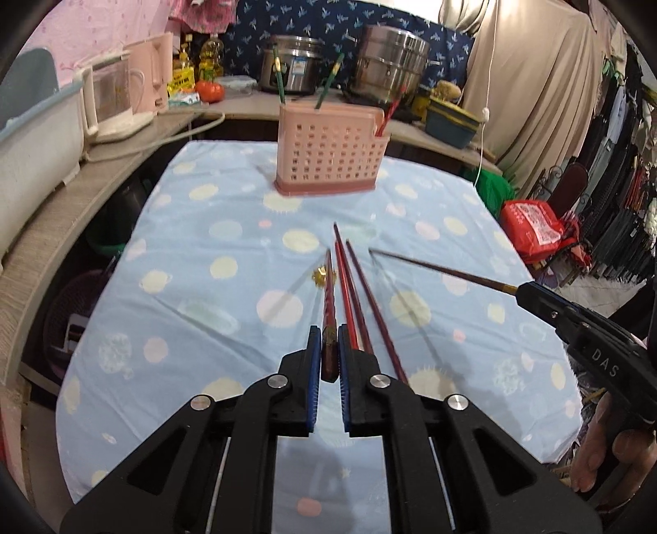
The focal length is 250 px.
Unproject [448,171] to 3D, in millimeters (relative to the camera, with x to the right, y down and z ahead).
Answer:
(495, -392, 907)

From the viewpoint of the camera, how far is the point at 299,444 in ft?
0.572

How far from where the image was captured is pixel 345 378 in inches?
3.00

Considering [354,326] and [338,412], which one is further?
[354,326]

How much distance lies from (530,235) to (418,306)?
3.112 feet

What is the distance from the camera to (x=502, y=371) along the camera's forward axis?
0.245m

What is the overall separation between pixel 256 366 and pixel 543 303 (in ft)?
0.799

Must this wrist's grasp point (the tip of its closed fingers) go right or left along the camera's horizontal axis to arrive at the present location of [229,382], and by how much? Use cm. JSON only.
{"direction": "left", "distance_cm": 9.0}

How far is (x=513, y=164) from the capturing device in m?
1.090

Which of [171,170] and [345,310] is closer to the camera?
[345,310]

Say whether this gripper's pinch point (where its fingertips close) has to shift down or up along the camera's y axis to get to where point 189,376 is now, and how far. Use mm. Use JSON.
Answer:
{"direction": "down", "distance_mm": 67}

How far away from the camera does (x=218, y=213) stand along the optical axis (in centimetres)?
34.7

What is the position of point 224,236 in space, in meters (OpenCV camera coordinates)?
(-0.139, -0.040, 0.318)

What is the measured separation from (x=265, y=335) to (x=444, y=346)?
0.199 meters

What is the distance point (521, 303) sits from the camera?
14.8cm

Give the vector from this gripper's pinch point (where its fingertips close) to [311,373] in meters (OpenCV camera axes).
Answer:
(-0.006, 0.001, -0.052)

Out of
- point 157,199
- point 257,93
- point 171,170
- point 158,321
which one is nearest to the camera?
point 158,321

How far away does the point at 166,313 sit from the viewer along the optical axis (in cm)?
22.8

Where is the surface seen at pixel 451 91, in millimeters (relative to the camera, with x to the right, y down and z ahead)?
(533, -755, 803)

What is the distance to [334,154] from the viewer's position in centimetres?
37.2

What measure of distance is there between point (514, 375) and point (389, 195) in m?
0.373

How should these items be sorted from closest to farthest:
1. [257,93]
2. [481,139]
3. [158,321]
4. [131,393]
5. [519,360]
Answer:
[131,393]
[158,321]
[519,360]
[257,93]
[481,139]

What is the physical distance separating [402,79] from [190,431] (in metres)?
1.036

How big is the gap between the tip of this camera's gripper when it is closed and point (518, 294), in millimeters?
147

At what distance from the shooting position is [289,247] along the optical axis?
12.77 inches

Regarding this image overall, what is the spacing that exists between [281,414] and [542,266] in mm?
1414

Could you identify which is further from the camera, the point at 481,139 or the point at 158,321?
the point at 481,139
